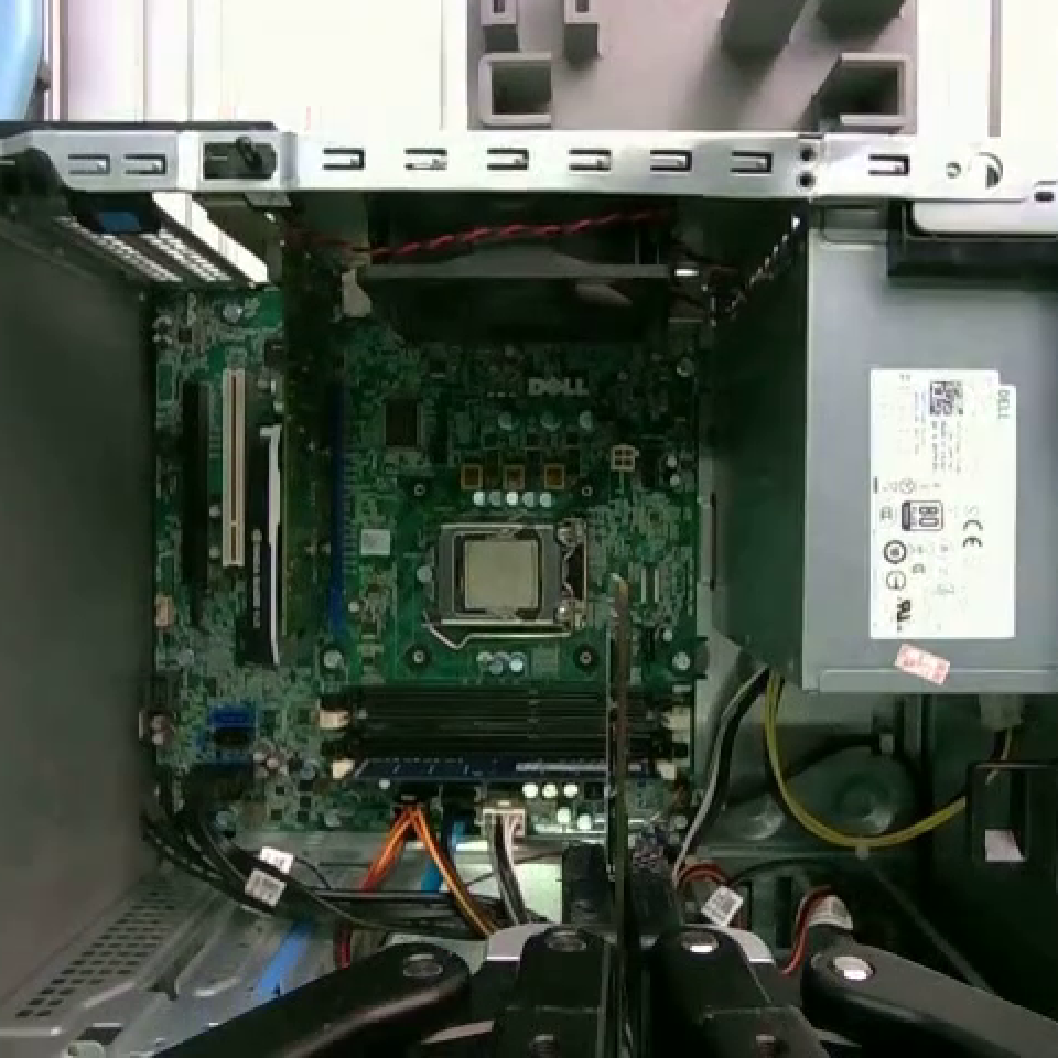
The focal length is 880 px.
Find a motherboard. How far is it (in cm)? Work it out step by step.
Pixel: (402, 523)
Edge pixels: (158, 557), (698, 566)
Apparent size = √((698 − 158)² + (566 − 557)²) = 540 px
Physical size ≈ 24.2 cm
Depth = focal length × physical size ÷ apparent size = 880 × 24.2 ÷ 540 = 39.4 cm
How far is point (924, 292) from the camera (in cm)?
25.0
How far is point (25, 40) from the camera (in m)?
0.365
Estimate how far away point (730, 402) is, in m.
0.365
